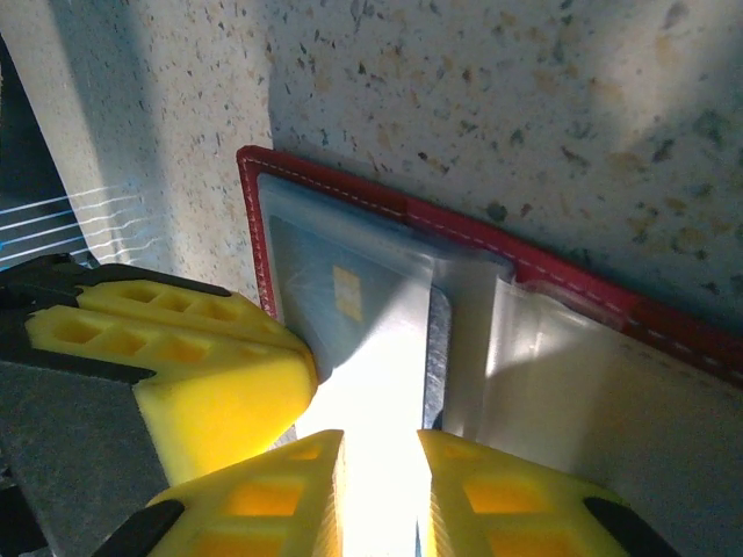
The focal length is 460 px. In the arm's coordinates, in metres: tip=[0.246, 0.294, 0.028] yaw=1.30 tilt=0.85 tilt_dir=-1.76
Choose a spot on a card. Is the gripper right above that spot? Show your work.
Card: at (348, 290)
Spot straight below the gripper: (402, 435)
Error right in the image ≈ -0.016 m
Error up in the image ≈ 0.030 m
Image right, in the arm's axes = (cos(yaw), sin(yaw)) = (cos(1.30), sin(1.30)) = (0.267, 0.964)
Image up, in the arm's axes = (-sin(yaw), cos(yaw)) = (-0.964, 0.267)
Move = error right × image right + error up × image up = -0.016 × (0.267, 0.964) + 0.030 × (-0.964, 0.267) = (-0.033, -0.007) m
Target = tip + move = (0.246, 0.294) + (-0.033, -0.007) = (0.213, 0.287) m
Length of the move = √((-0.033)² + (-0.007)²) = 0.034 m
Lined up (within 0.02 m)? 0.034 ≥ 0.02, so no
